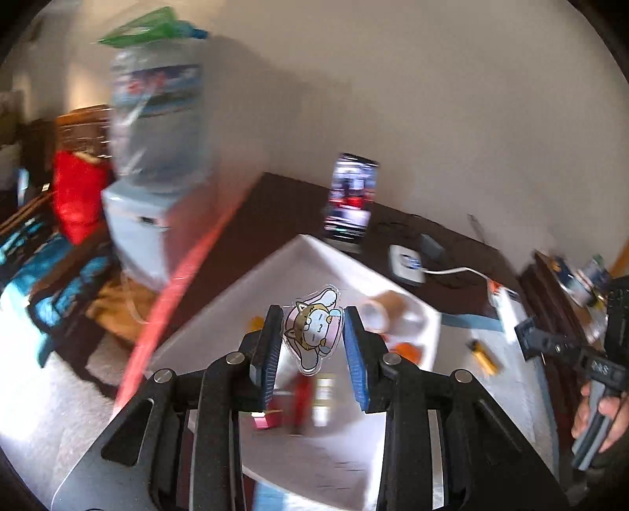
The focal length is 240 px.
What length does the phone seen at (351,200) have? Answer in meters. 0.167 m
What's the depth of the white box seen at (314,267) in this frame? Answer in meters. 0.396 m
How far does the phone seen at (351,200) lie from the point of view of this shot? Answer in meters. 0.433 m
